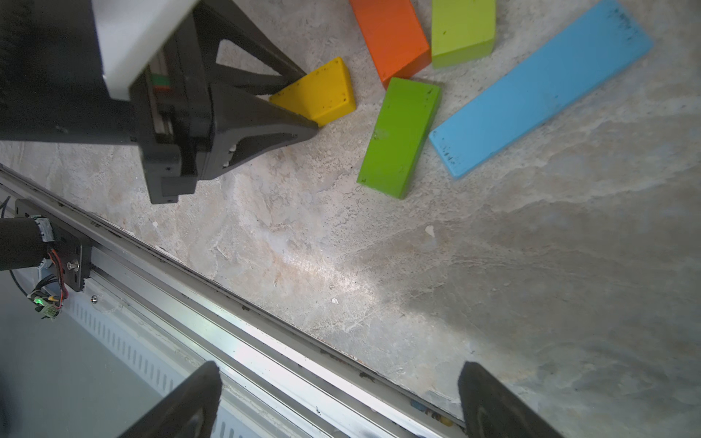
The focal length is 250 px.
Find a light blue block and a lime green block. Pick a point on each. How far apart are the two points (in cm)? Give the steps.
Light blue block: at (604, 40), depth ≈ 10.7 cm
Lime green block: at (410, 105), depth ≈ 14.0 cm
Gap in the image plane ≈ 7.6 cm
Depth gap = 14.0 - 10.7 = 3.3 cm
Distance = sqrt(gap in the image plane^2 + depth gap^2) = sqrt(7.6^2 + 3.3^2) = 8.3 cm
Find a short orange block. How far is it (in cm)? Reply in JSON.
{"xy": [388, 22], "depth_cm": 13.9}
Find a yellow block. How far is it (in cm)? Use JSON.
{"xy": [320, 98], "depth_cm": 16.2}
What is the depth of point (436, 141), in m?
0.136
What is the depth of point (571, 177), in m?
0.126
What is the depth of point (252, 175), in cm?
20.5
